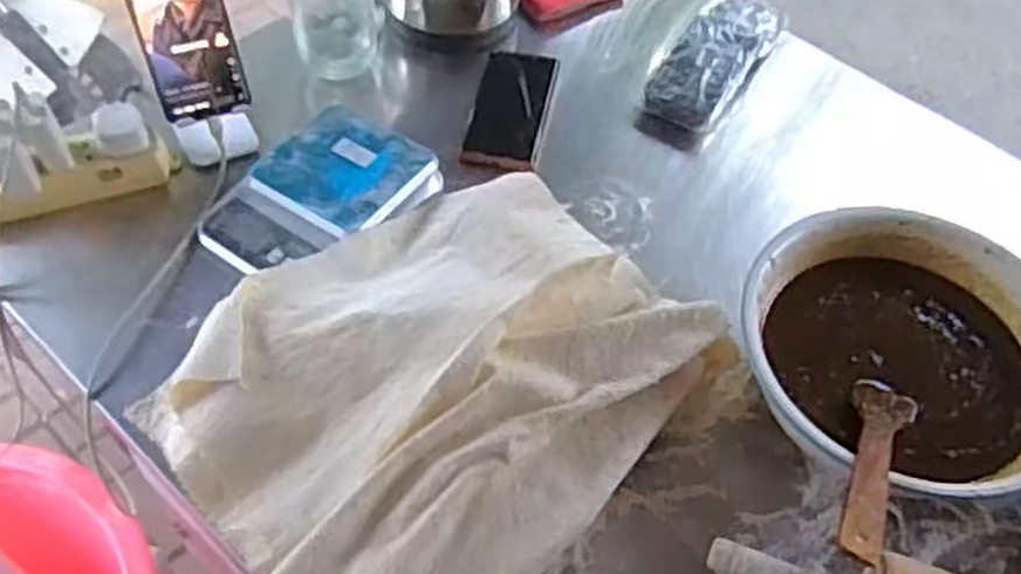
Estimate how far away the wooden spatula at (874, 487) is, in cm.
57.1
